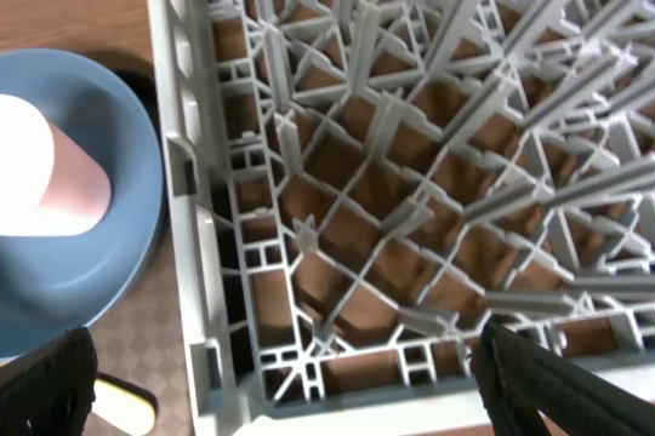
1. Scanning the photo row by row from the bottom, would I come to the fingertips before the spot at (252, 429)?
No.
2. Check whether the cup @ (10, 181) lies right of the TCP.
no
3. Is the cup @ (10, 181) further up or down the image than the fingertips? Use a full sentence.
In the image, the cup @ (10, 181) appears further up.
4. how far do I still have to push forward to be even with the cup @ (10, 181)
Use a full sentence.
The fingertips would draw even with the cup @ (10, 181) after a forward move of 120 mm.
